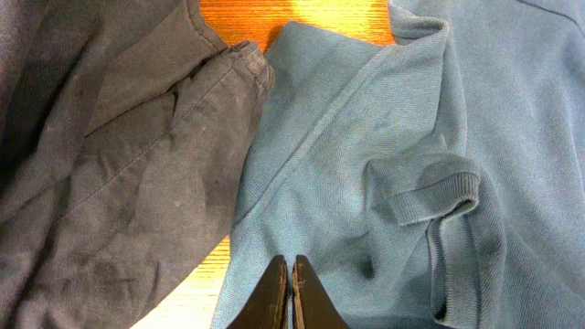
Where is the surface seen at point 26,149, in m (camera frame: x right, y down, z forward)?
(-0.087, -0.005, 0.096)

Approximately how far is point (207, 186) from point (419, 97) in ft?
0.526

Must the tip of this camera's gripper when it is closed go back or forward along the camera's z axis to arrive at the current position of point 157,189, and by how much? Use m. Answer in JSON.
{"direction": "forward", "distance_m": 0.039}

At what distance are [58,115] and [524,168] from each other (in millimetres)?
278

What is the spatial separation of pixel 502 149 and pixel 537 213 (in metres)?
0.052

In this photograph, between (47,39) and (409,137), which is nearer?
(47,39)

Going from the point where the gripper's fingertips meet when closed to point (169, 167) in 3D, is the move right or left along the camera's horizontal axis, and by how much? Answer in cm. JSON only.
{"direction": "left", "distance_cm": 5.6}

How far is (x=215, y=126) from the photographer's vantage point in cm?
14.7

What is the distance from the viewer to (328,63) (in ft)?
0.711

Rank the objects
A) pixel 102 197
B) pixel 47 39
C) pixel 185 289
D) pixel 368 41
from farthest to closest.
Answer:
pixel 368 41 > pixel 185 289 > pixel 102 197 > pixel 47 39

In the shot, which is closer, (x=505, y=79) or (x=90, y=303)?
(x=90, y=303)

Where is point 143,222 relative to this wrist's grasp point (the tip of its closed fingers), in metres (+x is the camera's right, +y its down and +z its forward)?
(-0.066, -0.008, 0.038)

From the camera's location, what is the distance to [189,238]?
14.7 centimetres

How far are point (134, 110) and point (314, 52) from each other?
0.136m

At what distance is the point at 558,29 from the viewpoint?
231 mm

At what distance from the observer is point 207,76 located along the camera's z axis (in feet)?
0.489

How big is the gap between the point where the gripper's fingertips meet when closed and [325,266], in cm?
11.4

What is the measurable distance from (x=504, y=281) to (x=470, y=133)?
108 millimetres

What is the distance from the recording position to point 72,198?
0.115 meters

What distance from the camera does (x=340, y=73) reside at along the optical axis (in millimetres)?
214

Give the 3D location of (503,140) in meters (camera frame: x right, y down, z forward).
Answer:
(0.158, -0.019, 0.220)

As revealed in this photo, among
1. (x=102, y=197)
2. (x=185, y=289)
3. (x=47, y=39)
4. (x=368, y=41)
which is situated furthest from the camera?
(x=368, y=41)

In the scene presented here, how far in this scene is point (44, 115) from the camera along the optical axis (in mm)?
97

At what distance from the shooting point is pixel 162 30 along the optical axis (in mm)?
130

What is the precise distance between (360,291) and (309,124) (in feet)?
0.388

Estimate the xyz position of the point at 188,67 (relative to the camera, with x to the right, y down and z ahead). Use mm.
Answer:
(-53, -49, 149)

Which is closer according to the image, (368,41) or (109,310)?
(109,310)
